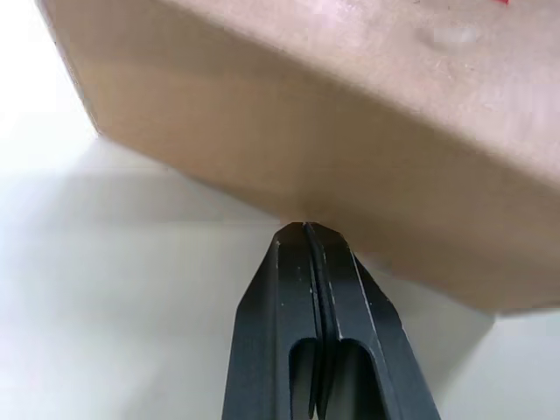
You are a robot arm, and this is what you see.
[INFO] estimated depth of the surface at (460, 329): 4.2 in
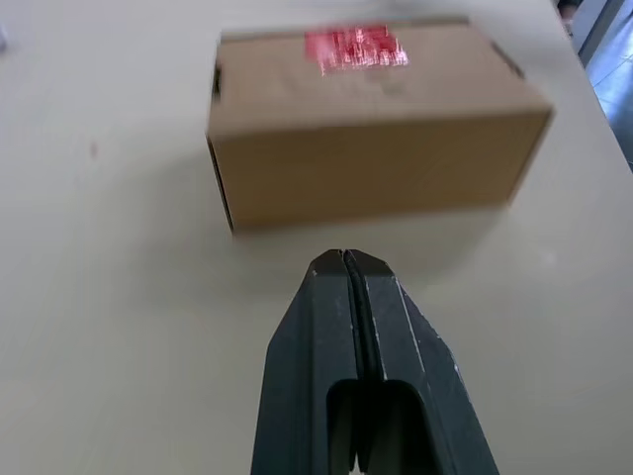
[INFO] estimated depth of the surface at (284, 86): 7.2 in
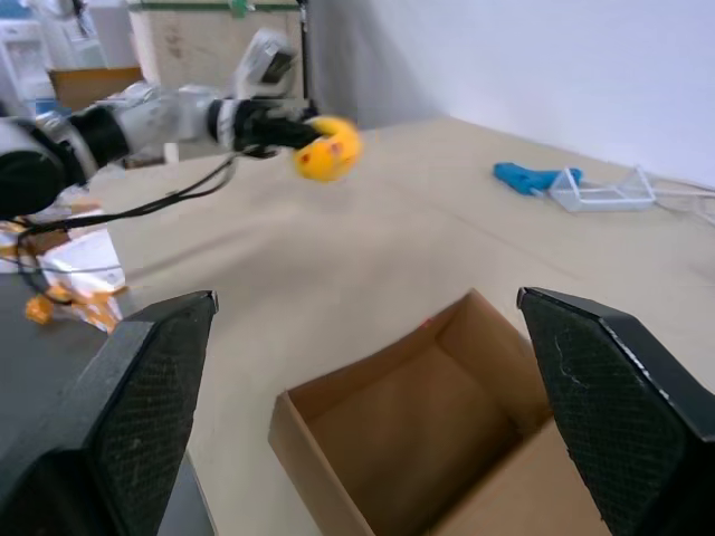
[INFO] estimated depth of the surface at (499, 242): 20.5 in
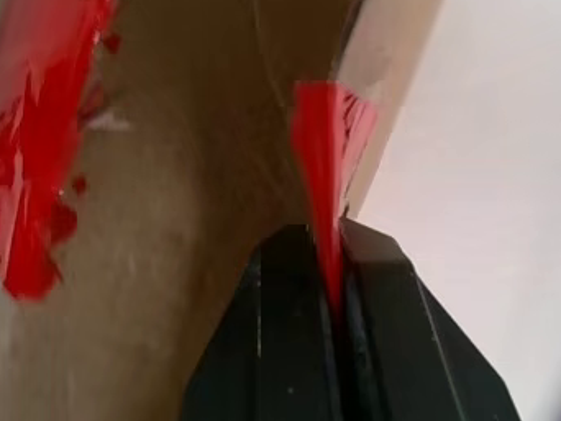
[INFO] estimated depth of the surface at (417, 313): 2.7 in
